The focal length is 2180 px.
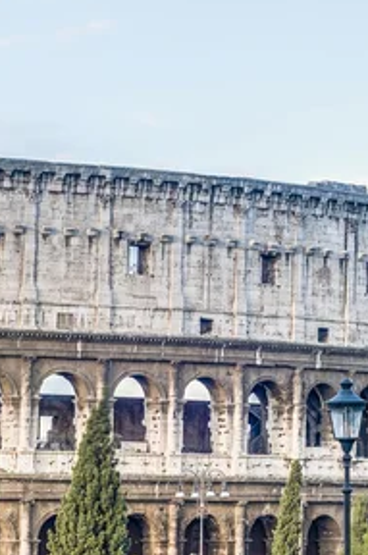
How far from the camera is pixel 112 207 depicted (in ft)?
199

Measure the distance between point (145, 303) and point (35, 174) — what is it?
186 inches

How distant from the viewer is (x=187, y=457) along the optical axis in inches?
2413

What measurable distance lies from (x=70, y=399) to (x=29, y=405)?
269cm

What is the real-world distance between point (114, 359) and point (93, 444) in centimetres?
1424

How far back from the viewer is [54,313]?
60075 millimetres

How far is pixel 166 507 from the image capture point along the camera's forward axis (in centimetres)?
6089

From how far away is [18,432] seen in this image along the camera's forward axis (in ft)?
196

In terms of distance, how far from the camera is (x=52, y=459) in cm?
6015

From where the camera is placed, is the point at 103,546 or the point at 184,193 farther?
the point at 184,193

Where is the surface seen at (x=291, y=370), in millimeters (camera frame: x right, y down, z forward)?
(3102, 2687, 62720)

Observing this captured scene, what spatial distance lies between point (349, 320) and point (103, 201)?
28.0 feet

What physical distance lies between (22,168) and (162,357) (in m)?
6.54

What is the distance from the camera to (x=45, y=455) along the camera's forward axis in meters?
60.1

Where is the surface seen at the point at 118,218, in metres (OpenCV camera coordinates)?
(-1.82, -1.63, 60.76)

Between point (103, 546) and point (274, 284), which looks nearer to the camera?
point (103, 546)

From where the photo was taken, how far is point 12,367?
59793 mm

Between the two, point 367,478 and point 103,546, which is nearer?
point 103,546

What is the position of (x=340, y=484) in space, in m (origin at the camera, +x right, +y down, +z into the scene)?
(4.56, 6.05, 63.69)

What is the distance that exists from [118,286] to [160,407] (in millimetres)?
3639

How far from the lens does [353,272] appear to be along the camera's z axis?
6403 cm
